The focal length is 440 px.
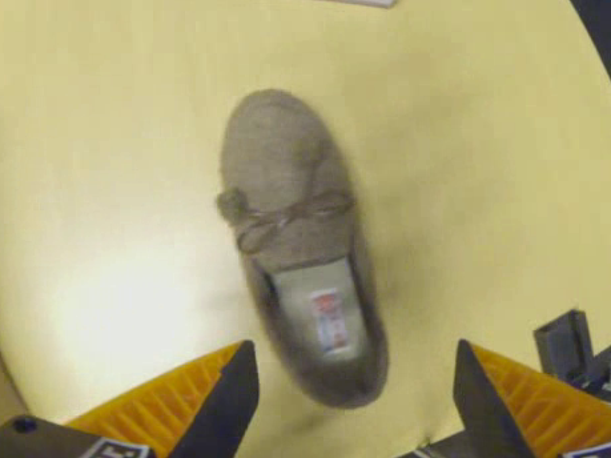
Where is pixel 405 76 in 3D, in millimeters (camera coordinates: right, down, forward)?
(83, -149, 345)

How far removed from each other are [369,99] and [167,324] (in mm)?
253

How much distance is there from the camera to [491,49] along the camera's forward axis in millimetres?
365

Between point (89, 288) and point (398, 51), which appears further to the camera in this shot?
point (398, 51)

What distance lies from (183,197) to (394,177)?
0.162m

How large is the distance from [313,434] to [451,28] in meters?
0.429

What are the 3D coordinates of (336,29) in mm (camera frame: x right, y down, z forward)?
(21, -195, 338)

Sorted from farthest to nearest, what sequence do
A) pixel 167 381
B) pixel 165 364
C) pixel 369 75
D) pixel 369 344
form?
pixel 369 75, pixel 165 364, pixel 369 344, pixel 167 381

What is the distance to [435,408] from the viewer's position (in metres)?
0.326

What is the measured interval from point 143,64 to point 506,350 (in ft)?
1.342

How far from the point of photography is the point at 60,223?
11.42 inches

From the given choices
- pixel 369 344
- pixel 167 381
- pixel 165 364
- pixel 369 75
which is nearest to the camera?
pixel 167 381

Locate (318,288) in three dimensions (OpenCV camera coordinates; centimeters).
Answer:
(0.7, 4.0, 25.7)

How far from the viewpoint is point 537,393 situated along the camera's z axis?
0.331 ft

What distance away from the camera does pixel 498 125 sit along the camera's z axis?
357 mm

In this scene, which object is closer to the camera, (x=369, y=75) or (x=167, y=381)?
(x=167, y=381)

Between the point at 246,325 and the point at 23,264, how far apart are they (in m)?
0.180

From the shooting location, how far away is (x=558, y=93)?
0.377 m

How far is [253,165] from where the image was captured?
252mm

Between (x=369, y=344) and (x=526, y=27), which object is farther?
(x=526, y=27)

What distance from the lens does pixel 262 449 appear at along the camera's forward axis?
30.0 centimetres

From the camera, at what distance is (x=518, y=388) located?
0.349ft

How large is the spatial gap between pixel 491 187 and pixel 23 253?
15.28 inches
